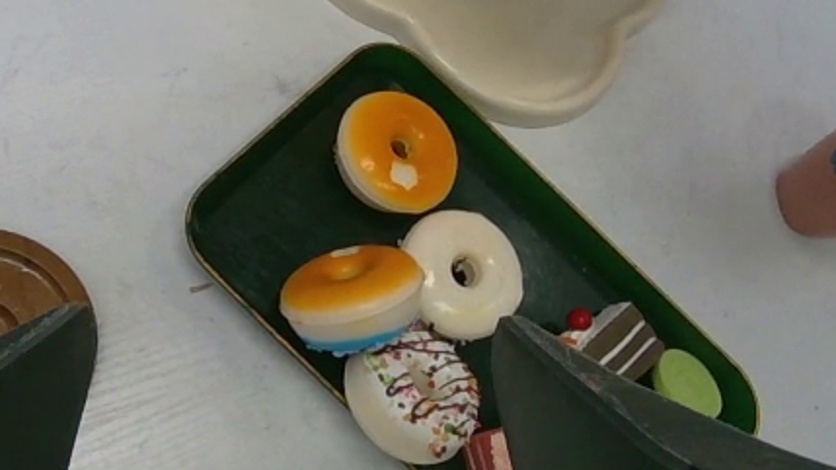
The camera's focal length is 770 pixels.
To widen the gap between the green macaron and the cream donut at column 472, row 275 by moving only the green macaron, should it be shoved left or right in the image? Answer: Right
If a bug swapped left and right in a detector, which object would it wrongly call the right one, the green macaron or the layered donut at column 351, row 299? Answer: The layered donut
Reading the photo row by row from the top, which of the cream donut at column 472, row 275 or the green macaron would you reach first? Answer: The cream donut
